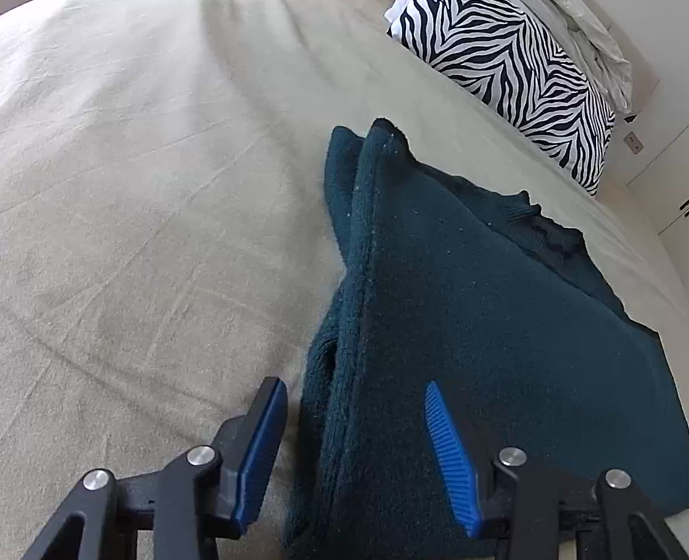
Of the two, the spot at pixel <466, 451> and the spot at pixel <440, 10>, the one nearest the camera is the spot at pixel <466, 451>.
The camera depth at the spot at pixel <321, 13> is 0.450 m.
Between the spot at pixel <288, 388> and the spot at pixel <430, 149>, the one closer to the camera is the spot at pixel <288, 388>.
The distance from the spot at pixel <288, 388> to the spot at pixel <430, 149> is 0.266 m.
The image puts the spot at pixel <48, 254> at a depth of 0.104 m.
The camera depth at the spot at pixel <369, 402> is 0.125 m.
Measured in 3D, the distance from the spot at pixel <48, 254> to the spot at pixel <466, 451> is 0.146 m.
The direct distance between the spot at pixel <321, 13> and the spot at pixel <440, 10> works out to 0.262 m.
